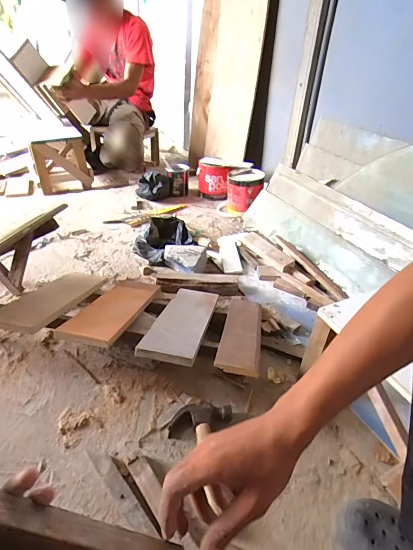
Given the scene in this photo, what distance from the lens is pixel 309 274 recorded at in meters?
1.11

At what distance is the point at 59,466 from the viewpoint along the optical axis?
0.64 m

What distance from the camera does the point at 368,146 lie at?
3.950 feet

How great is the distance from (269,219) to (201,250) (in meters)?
0.36

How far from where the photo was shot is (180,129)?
7.899 feet

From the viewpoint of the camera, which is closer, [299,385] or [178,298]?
[299,385]

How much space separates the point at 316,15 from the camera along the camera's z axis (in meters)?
1.07

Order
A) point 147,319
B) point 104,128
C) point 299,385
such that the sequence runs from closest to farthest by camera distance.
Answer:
point 299,385, point 147,319, point 104,128

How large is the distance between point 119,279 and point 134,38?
1249 mm

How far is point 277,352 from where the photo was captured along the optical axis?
34.13 inches

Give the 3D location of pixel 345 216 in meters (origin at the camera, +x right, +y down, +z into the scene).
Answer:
(0.441, -0.188, 1.158)

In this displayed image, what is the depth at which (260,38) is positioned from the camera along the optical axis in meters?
1.36

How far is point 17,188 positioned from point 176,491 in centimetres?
178.8

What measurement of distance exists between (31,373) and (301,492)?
59.8 cm

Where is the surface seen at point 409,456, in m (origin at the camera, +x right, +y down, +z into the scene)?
(0.253, 0.227, 0.454)

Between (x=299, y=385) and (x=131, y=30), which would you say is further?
(x=131, y=30)

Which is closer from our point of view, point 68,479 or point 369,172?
point 68,479

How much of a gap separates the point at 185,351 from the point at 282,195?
854mm

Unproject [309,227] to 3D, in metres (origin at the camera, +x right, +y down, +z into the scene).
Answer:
(0.346, -0.159, 1.228)

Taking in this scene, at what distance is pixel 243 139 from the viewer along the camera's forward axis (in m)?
1.83

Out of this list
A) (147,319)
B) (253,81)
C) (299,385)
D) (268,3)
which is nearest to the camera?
(299,385)

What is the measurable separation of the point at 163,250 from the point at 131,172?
930mm

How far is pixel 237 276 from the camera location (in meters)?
1.12
